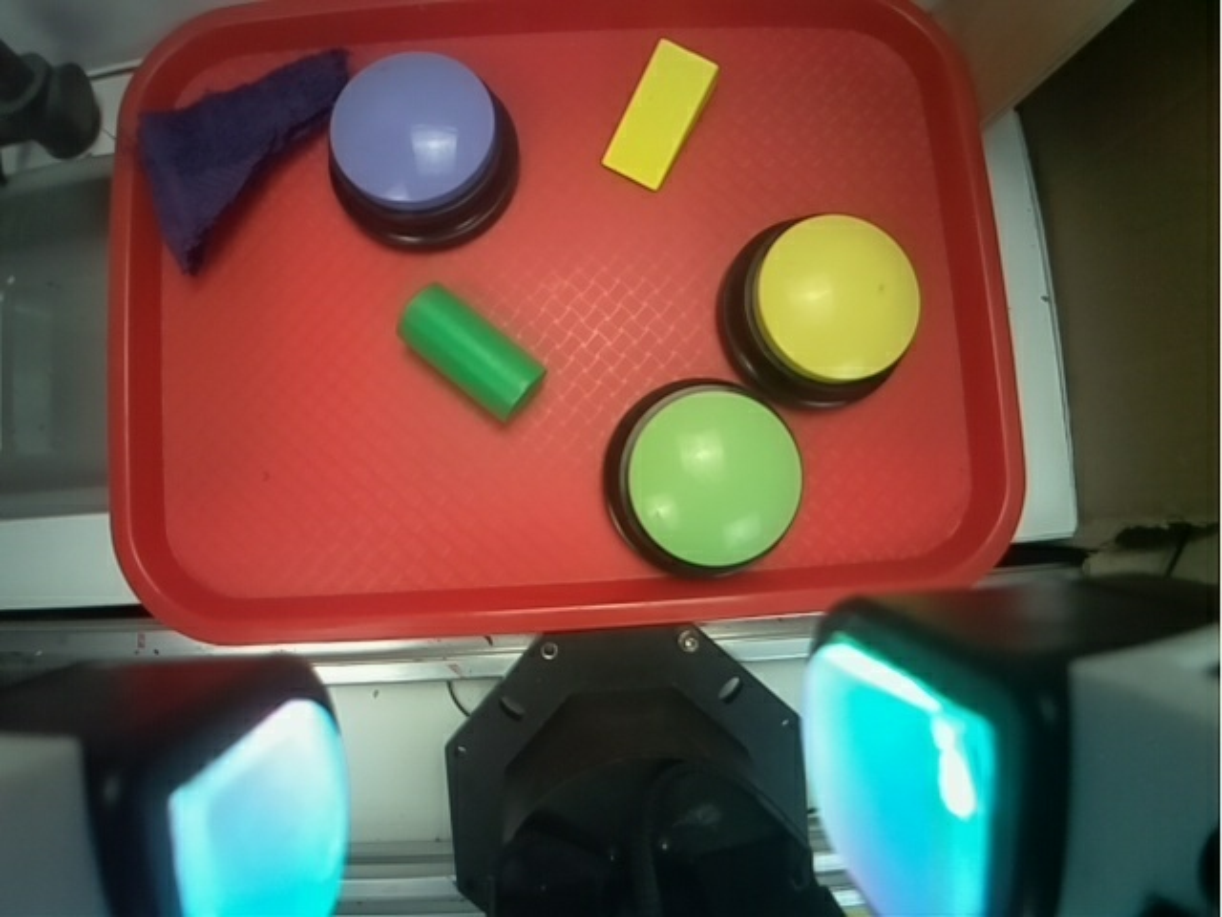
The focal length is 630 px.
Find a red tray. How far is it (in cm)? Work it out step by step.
Location: (312, 491)
Opposite edges: (111, 328), (1000, 293)
Size in the image = √((1000 - 111)² + (328 - 293)²) = 890 px
Real size ≈ 41.1 cm
Depth = focal length × real size / size in the image = 630 × 41.1 / 890 = 29.1 cm
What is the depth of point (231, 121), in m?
0.285
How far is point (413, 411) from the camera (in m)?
0.289
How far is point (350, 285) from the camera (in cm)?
29.2
